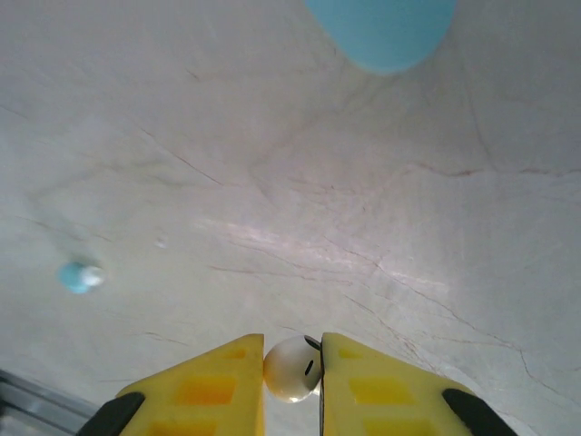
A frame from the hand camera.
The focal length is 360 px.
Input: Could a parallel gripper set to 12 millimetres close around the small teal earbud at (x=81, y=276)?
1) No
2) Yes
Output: 1
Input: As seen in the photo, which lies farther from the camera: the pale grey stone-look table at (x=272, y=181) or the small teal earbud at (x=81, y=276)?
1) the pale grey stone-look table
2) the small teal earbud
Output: 2
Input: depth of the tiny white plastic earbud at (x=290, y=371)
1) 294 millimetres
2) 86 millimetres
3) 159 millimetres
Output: 2
